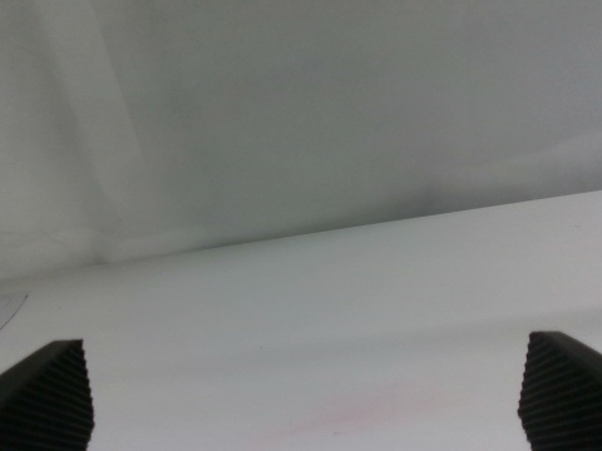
How far back from the lens is the point at 570,62 (mm)? A rough figure will do.
Depth: 531 millimeters.

How far back from the lens is the point at 200,35 (mm)? A rough figure will do.
Depth: 544 millimeters.

How far do you reckon the point at 237,315 is from the point at 127,375 (mm)? A rough figure will do.
About 104 millimeters apart.

Distance of the point at 127,375 from the lens (mm)? A rough figure will do.
The depth is 456 millimeters.

Looking at this photo, what's the depth of the point at 237,315 (mm)? A rough figure will do.
Roughly 503 millimeters from the viewpoint.

Give the 3D distance separating the point at 200,35 and the point at 223,191. Measure in mm. A rough figure will do.
I'd say 161 millimeters.

Estimate how far the point at 570,62 lies from the point at 312,149 in the physical scene. Measure in mm. A rough figure will do.
It comes to 252 millimeters.

